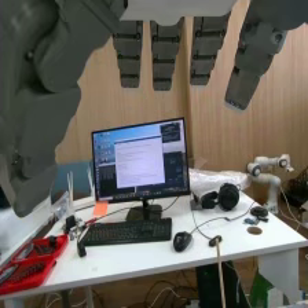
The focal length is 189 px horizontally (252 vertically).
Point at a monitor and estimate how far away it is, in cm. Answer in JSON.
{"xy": [140, 161], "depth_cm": 106.6}
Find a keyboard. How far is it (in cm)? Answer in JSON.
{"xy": [127, 233], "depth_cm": 91.2}
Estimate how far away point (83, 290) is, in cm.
181.3
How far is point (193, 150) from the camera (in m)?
2.644
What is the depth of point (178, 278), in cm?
175.1
